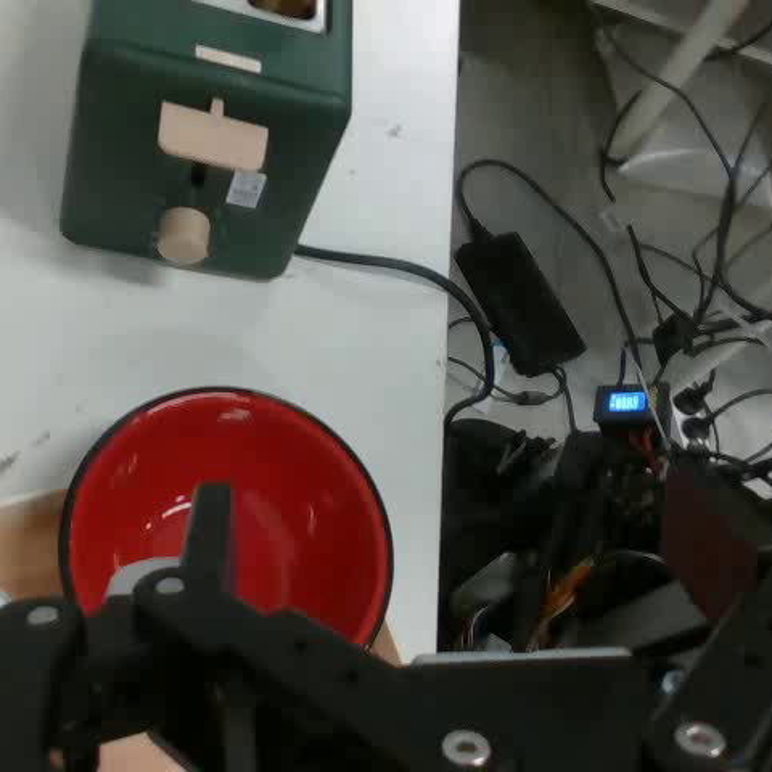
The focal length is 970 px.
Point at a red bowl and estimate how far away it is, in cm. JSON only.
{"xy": [311, 523], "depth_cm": 51.3}
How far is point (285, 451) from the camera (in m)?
0.509
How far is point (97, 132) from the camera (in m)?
0.474
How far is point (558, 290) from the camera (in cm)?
142.7
